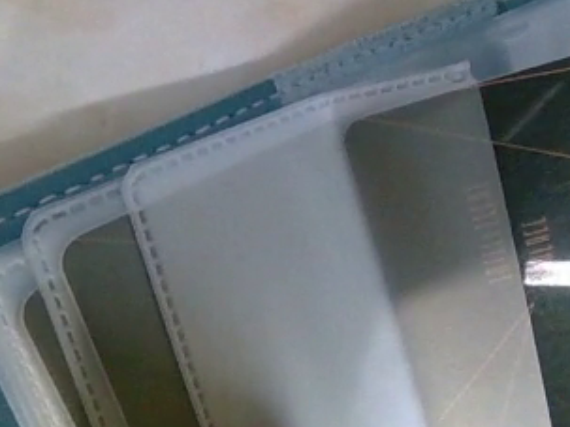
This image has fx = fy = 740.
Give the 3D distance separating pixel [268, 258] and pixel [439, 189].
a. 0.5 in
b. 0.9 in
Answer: b
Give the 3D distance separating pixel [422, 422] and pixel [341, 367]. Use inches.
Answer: 0.6 in
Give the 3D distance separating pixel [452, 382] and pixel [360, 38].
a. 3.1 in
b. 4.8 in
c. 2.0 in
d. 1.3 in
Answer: c
